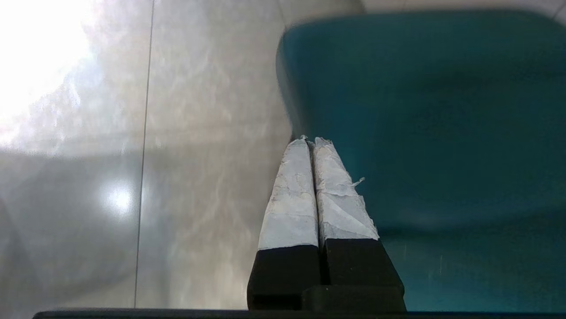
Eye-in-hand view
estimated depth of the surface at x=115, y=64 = 111.0 centimetres
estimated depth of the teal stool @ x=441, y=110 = 28.1 centimetres
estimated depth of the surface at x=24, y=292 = 69.5 centimetres
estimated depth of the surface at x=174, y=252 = 77.2 centimetres
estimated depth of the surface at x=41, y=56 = 109.7 centimetres
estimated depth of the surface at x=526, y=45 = 35.4 centimetres
